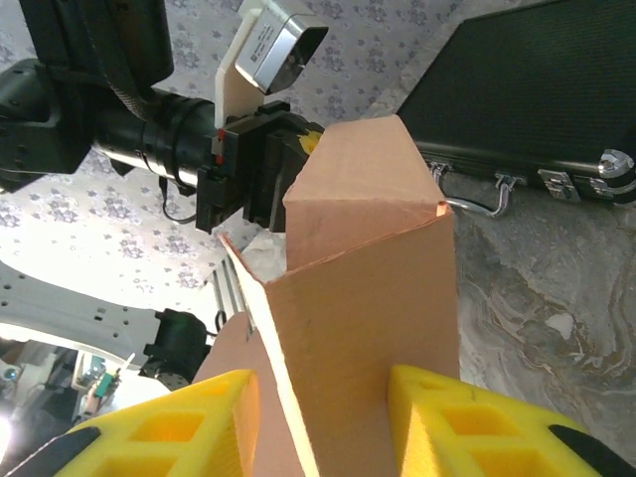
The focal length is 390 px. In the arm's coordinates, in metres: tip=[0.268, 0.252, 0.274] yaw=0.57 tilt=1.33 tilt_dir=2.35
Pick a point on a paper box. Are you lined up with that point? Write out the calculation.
Paper box: pixel (361, 305)
Where the gripper would land if it went straight down: (323, 385)
Offset right in the picture ≈ 0.021 m
Offset up in the picture ≈ 0.007 m
Picture right, in the arm's axes = (cos(yaw), sin(yaw)) = (cos(0.57), sin(0.57)) = (0.842, 0.540)
Picture up, in the arm's axes = (-sin(yaw), cos(yaw)) = (-0.540, 0.842)
Move = offset right × picture right + offset up × picture up = 0.021 × (0.842, 0.540) + 0.007 × (-0.540, 0.842) = (0.014, 0.017) m
Target = tip + move = (0.268, 0.252) + (0.014, 0.017) = (0.282, 0.269) m
Distance to move = √(0.014² + 0.017²) = 0.022 m
Lined up (within 0.02 m)? 0.022 ≥ 0.02, so no
